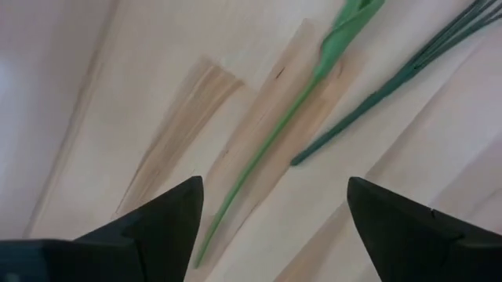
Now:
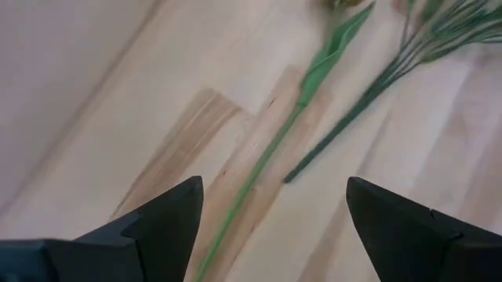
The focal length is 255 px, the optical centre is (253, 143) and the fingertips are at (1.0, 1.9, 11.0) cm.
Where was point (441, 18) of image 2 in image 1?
out of view
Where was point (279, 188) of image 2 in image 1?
[285, 170]
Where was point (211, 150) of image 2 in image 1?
[212, 129]
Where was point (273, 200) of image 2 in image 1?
[277, 182]
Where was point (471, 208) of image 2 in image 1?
out of view
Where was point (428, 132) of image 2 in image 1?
out of view
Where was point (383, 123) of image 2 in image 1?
[437, 95]
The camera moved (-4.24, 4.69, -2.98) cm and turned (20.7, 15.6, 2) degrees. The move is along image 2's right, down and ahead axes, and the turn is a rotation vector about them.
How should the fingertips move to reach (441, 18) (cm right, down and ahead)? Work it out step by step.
Match in image 1: out of view, so can't triangulate
Estimated depth ~ 21.4 cm
Right of the camera ~ 16.0 cm
Down from the camera ~ -10.7 cm
From the fingertips = (right, down, depth) - fingertips = (16.0, -10.7, 21.4) - (1.0, 1.9, 11.0) = (15.0, -12.6, 10.4) cm
Between the fingers? no
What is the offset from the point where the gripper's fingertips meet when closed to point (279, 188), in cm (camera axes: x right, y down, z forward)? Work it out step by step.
Match in image 1: (285, 170)
Lens distortion: small
With the camera's turn undone = (285, 170) rotated by (-20.7, -15.6, -2) degrees = (217, 272)
Disparity in y = 272 - 188 = 84 px
Pixels from centre = 272 - 143 = 129 px
Depth = (focal length * move down - pixels from centre * move ahead) / disparity = (255 * 4.69 - 129 * (-2.98)) / 84 = (1195.95 - (-384.42)) / 84 = 1580.37 / 84 = 18.8 cm
Right of the camera = (x - centre x) * depth / focal length = (279 - 253) * 18.8 / 255 = 1.9 cm
Down from the camera = (y - centre y) * depth / focal length = (188 - 143) * 18.8 / 255 = 3.3 cm
From the fingertips = (right, down, depth) - fingertips = (1.9, 3.3, 18.8) - (1.0, 1.9, 11.0) = (0.9, 1.4, 7.8) cm
Between the fingers? no
